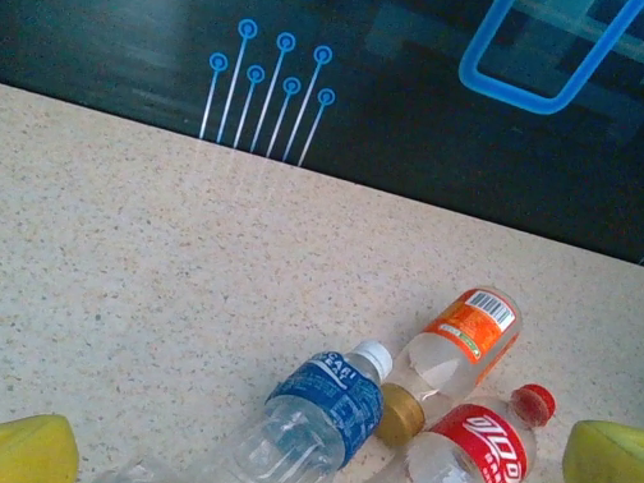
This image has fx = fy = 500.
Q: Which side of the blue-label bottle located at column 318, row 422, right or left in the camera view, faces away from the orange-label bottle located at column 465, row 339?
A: left
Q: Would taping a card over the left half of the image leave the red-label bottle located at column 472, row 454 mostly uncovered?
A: yes
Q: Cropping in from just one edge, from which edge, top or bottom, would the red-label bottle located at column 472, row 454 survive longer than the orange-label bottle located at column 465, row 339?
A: top
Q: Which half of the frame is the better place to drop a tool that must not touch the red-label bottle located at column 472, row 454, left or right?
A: left
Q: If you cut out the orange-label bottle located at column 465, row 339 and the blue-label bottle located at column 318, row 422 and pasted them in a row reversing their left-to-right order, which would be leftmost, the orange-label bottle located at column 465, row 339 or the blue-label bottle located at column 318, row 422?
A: the orange-label bottle
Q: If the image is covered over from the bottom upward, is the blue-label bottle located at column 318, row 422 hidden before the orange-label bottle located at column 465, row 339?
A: yes
